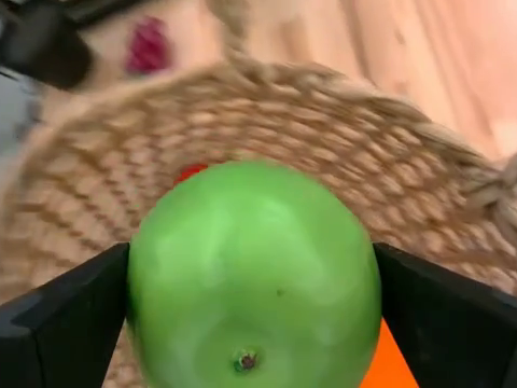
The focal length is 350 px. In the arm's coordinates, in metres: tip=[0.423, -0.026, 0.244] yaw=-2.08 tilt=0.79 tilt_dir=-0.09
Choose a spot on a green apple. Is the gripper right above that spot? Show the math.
Green apple: pixel (252, 268)
Going straight down, the gripper lands at: (255, 254)
Gap right in the picture ≈ 0.008 m
Gap up in the picture ≈ -0.008 m
Picture right, in the arm's axes = (cos(yaw), sin(yaw)) = (cos(-2.08), sin(-2.08)) = (-0.487, -0.873)
Picture up, in the arm's axes = (-sin(yaw), cos(yaw)) = (0.873, -0.487)
Move = gap right · picture right + gap up · picture up = 0.008 · (-0.487, -0.873) + (-0.008) · (0.873, -0.487) = (-0.011, -0.003) m
Goal = tip + move = (0.423, -0.026) + (-0.011, -0.003) = (0.412, -0.029) m
Length of the move = √((-0.011)² + (-0.003)²) = 0.011 m
Lined up (within 0.02 m)? 0.011 < 0.02, so yes
